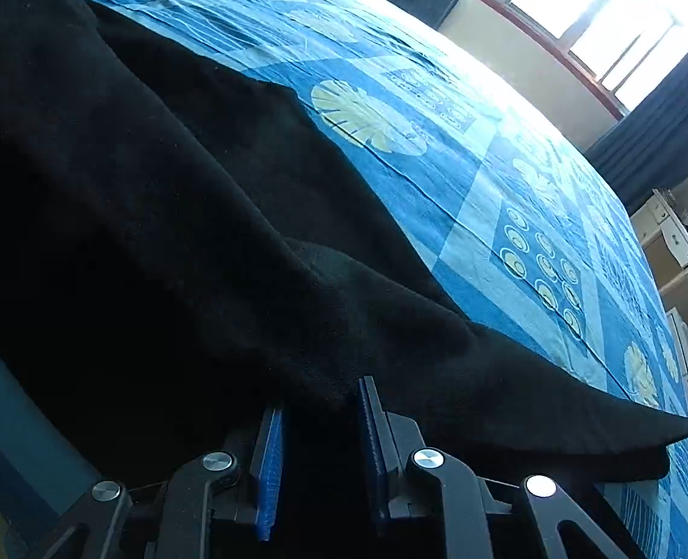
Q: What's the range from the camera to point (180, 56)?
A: Roughly 20.7 centimeters from the viewpoint.
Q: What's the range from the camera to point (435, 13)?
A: Roughly 231.9 centimeters from the viewpoint.
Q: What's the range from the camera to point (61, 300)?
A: Roughly 10.0 centimeters from the viewpoint.
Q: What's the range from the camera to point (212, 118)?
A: Roughly 19.2 centimeters from the viewpoint.
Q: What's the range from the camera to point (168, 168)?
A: Roughly 10.9 centimeters from the viewpoint.
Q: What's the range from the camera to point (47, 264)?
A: Roughly 9.5 centimeters from the viewpoint.
